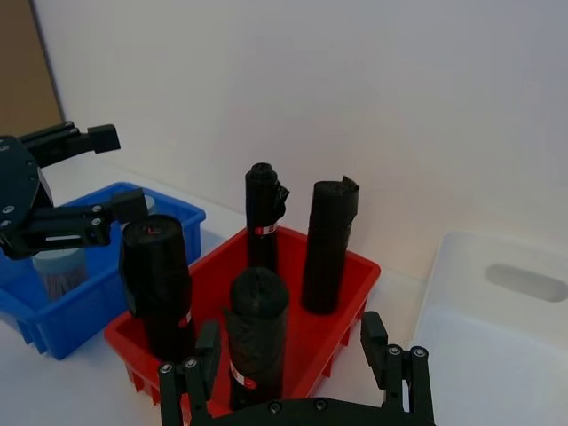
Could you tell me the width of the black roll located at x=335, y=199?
About 41 mm across.

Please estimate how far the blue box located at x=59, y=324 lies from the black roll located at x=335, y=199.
approx 298 mm

